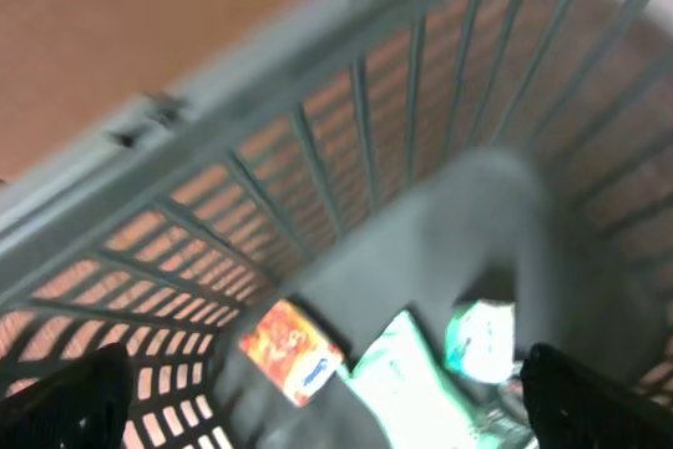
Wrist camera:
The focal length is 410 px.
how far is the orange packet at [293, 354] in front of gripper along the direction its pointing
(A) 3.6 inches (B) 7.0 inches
B
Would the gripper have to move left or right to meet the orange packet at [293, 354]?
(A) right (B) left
B
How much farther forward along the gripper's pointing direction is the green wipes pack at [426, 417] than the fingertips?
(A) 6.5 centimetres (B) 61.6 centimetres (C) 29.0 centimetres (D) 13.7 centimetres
D
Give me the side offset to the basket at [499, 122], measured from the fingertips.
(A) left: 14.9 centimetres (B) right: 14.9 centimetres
B
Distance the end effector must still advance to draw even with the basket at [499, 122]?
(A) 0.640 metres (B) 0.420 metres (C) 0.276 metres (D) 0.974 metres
C
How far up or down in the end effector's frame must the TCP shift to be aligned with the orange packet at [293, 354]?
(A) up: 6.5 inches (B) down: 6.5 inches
B
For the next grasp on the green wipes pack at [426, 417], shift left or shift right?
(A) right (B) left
A
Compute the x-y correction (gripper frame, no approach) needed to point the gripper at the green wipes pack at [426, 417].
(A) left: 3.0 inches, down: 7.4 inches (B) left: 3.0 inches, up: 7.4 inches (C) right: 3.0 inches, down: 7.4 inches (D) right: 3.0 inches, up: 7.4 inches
C
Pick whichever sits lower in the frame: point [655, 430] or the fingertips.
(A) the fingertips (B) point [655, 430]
B
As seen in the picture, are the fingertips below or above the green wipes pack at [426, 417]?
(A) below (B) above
B
